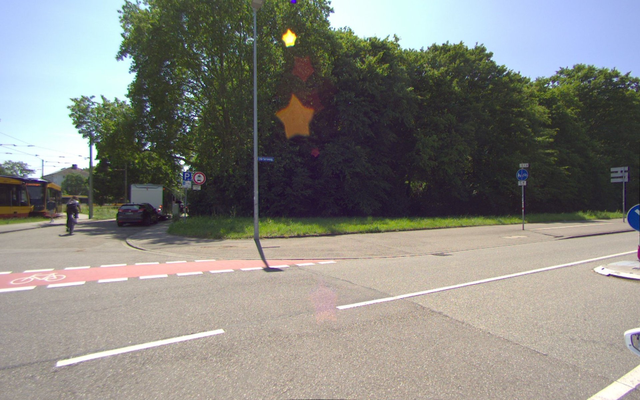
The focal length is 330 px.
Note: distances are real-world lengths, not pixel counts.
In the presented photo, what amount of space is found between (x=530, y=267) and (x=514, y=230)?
1017 centimetres

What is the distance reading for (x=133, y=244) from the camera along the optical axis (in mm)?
11265

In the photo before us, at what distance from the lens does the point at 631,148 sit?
4765 cm

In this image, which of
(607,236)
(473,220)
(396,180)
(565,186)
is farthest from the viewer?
(565,186)

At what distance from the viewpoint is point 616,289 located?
5.71m

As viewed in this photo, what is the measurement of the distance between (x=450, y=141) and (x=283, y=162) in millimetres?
13719

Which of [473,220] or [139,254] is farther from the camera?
[473,220]

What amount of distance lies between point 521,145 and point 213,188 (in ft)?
98.4

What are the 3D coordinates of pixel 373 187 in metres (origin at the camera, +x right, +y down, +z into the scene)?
(3.99, -1.12, 25.85)

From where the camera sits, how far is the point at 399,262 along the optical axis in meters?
8.22

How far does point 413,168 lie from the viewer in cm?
2828

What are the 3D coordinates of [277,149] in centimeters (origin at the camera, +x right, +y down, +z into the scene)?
(-349, -394, 2533)

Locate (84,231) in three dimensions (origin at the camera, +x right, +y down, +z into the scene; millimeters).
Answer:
(-11522, 1334, 15898)

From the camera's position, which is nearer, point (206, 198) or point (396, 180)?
point (206, 198)

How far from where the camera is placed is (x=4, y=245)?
10588mm

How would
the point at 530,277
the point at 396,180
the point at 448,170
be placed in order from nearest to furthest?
the point at 530,277 → the point at 448,170 → the point at 396,180

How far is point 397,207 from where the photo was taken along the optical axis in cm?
2737

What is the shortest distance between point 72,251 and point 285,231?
678 cm

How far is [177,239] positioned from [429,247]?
9013 mm

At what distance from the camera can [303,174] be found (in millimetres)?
24368

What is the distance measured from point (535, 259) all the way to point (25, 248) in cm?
1472

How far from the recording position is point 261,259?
29.4 feet

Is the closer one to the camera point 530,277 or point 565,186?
point 530,277
